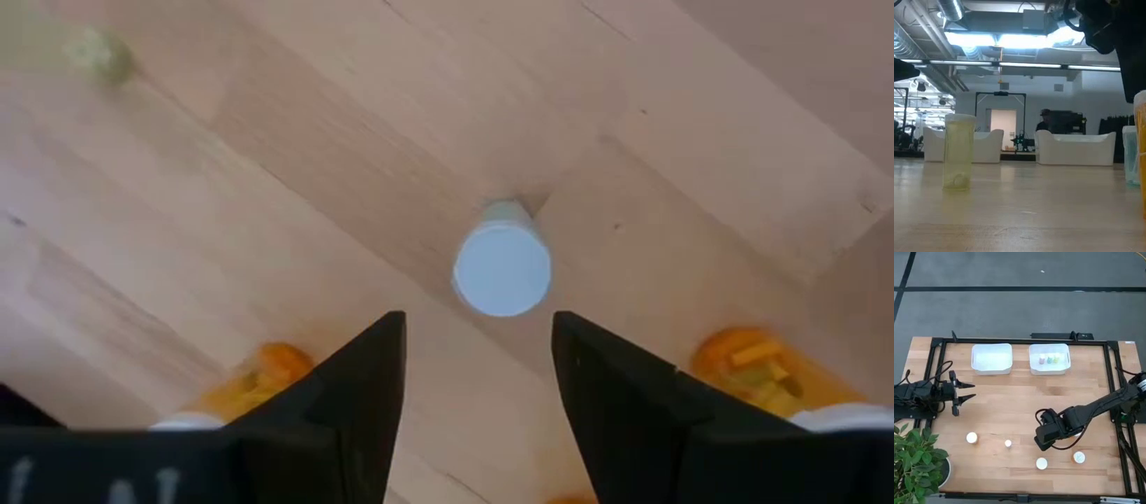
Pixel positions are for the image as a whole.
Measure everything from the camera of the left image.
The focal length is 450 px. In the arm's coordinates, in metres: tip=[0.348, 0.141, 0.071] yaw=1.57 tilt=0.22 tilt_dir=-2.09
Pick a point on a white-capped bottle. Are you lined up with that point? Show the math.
White-capped bottle: pixel (501, 266)
Spot straight below the gripper: (498, 313)
Offset right in the image ≈ 0.000 m
Offset up in the image ≈ 0.013 m
Image right, in the arm's axes = (cos(yaw), sin(yaw)) = (cos(1.57), sin(1.57)) = (0.001, 1.000)
Image up, in the arm's axes = (-sin(yaw), cos(yaw)) = (-1.000, 0.001)
Move = offset right · image right + offset up · image up = 0.000 · (0.001, 1.000) + 0.013 · (-1.000, 0.001) = (-0.013, 0.000) m
New position = tip + move = (0.348, 0.141) + (-0.013, 0.000) = (0.335, 0.141) m
Length of the move = √((-0.013)² + 0.000²) = 0.013 m
Lined up (within 0.02 m)? 0.013 < 0.02, so yes
